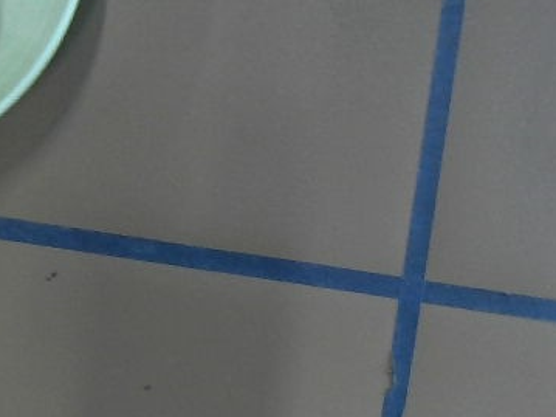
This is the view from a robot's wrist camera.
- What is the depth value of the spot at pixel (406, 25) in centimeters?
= 33
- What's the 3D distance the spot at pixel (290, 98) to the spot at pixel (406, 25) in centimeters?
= 6
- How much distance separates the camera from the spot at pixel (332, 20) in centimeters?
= 33
